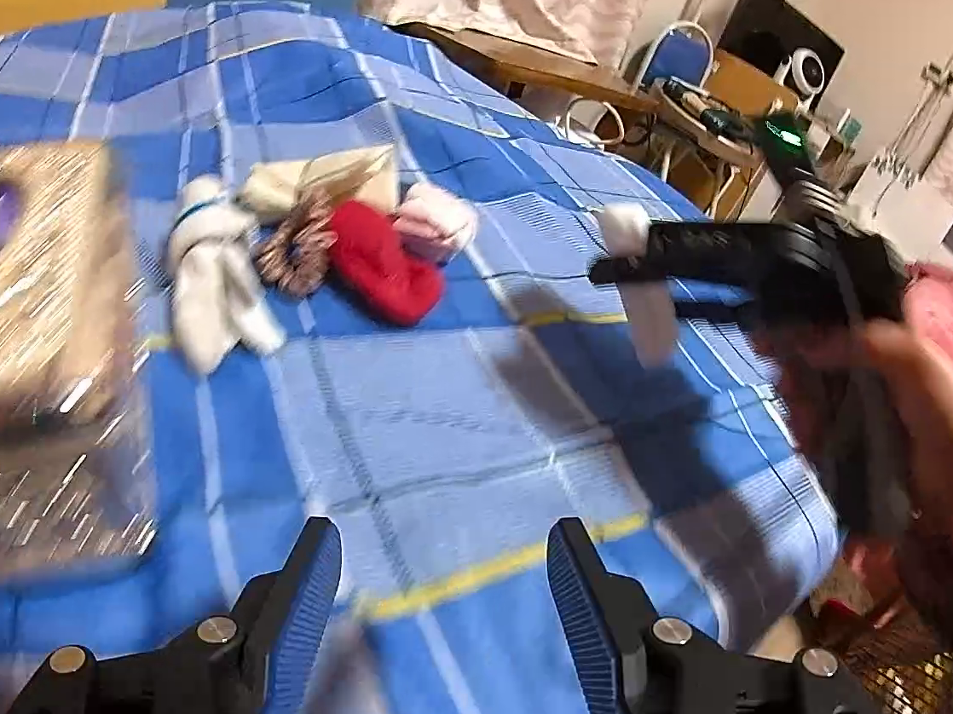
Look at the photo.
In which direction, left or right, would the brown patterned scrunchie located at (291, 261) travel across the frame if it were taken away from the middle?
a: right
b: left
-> b
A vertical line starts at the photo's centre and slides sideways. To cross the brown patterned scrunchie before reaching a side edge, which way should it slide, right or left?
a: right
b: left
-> b
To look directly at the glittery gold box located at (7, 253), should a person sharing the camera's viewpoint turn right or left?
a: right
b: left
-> b
